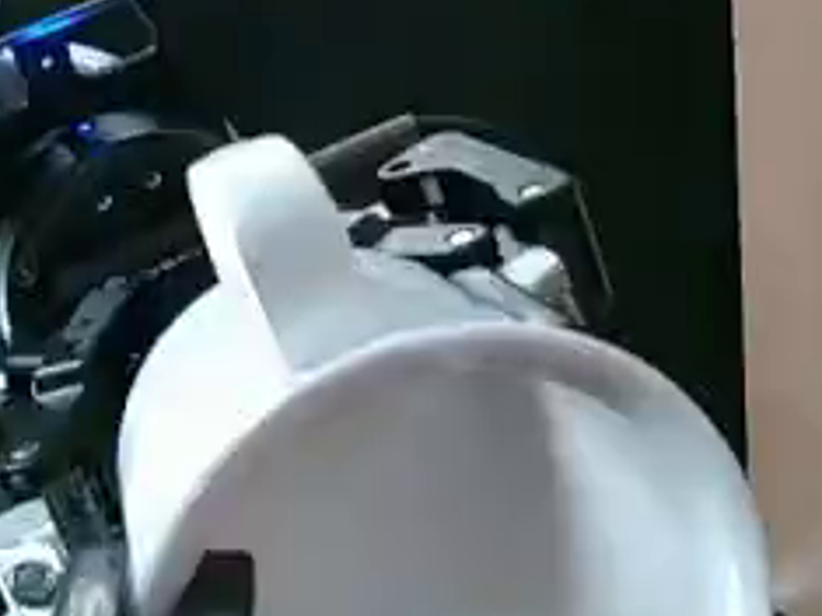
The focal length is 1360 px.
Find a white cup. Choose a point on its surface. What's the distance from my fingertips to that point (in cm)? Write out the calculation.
Where the fingertips would meet: at (168, 610), depth ≈ 15.6 cm
White cup: at (498, 530), depth ≈ 19.6 cm
Forward = object depth - fingertip depth = 19.6 - 15.6 = 4.0 cm
Right of the fingertips ≈ 4.6 cm
Down from the fingertips ≈ 0.3 cm
Straight-line distance = √(forward² + right² + down²) = √(4.0² + 4.6² + 0.3²) = 6.1 cm
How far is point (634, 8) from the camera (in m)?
1.37
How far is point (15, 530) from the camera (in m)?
0.24
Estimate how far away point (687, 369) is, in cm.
147.3
